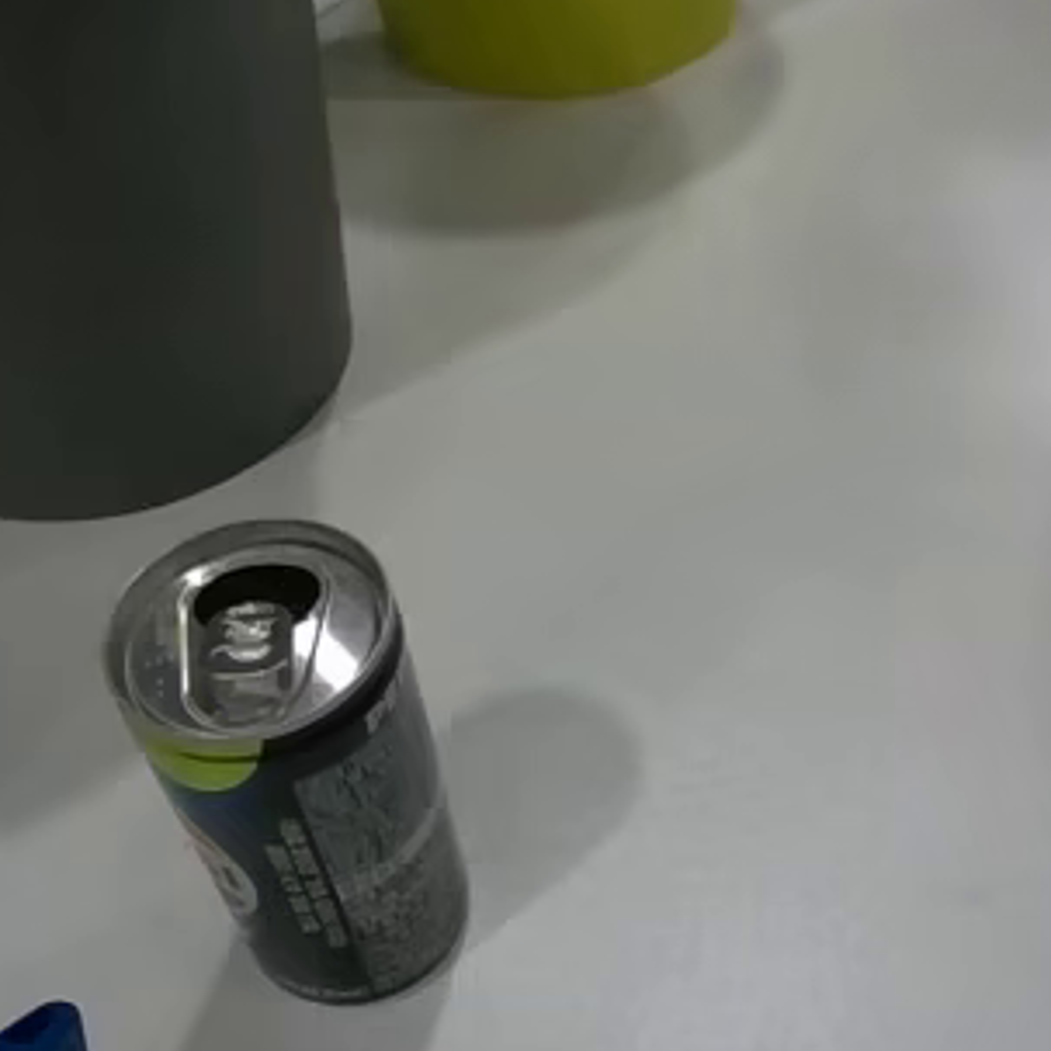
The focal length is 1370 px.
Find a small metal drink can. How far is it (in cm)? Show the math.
Location: (286, 705)
Opposite edges: (173, 806), (427, 721)
Size in the image = √((427 - 173)² + (806 - 721)²) = 268 px
Real size ≈ 4.9 cm
Depth = focal length × real size / size in the image = 1370 × 4.9 / 268 = 25.0 cm
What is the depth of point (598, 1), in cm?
52.6
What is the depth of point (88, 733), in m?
0.362
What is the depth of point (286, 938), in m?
0.282
